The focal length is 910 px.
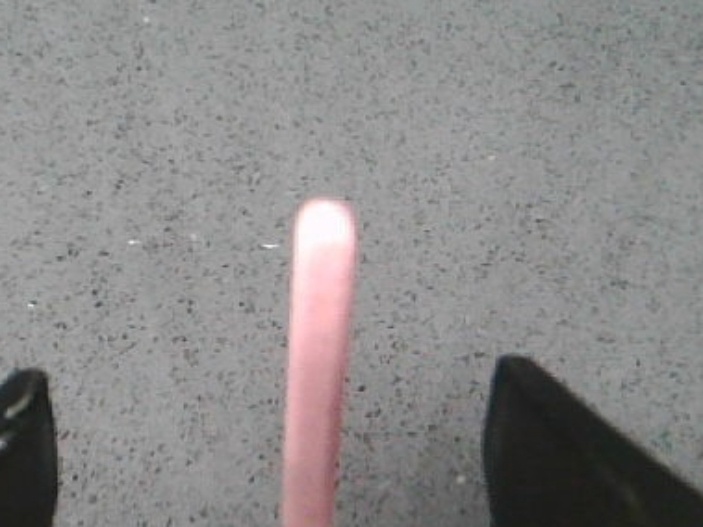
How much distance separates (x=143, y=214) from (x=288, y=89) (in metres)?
0.082

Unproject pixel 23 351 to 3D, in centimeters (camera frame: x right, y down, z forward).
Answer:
(-11.7, 3.2, 32.1)

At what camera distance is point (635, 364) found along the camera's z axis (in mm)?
327

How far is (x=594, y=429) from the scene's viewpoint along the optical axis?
9.9 centimetres

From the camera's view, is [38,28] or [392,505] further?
[38,28]

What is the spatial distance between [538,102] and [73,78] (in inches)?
7.73

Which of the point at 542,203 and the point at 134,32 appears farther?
the point at 134,32

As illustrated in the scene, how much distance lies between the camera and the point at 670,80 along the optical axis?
0.386 m

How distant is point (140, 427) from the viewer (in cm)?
31.0

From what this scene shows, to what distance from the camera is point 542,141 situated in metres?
0.370

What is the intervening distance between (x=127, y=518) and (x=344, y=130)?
0.555 feet

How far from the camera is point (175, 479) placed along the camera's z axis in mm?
302

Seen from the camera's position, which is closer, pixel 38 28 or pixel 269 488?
pixel 269 488

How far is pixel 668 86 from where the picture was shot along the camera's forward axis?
0.385 m

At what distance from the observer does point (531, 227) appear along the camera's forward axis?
1.153ft

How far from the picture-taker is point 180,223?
0.348m

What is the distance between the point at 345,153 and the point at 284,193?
0.102 feet

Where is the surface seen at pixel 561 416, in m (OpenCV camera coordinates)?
(0.022, 0.016, 0.101)

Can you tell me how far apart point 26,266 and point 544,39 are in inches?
9.22

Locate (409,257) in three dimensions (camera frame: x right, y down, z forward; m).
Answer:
(0.021, -0.003, 0.344)

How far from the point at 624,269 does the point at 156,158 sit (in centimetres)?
18.3

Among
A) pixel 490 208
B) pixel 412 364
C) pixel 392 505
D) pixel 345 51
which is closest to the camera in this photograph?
pixel 392 505

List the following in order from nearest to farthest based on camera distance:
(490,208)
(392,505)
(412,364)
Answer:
(392,505)
(412,364)
(490,208)
